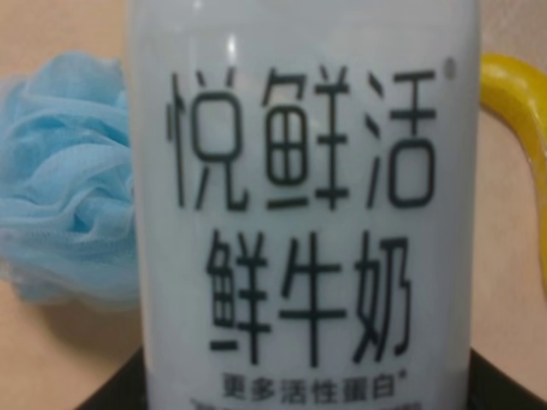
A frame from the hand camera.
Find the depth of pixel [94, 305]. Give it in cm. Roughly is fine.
30
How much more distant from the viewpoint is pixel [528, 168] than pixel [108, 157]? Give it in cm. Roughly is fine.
10
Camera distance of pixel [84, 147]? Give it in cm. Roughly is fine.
24
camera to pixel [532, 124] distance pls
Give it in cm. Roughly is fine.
33
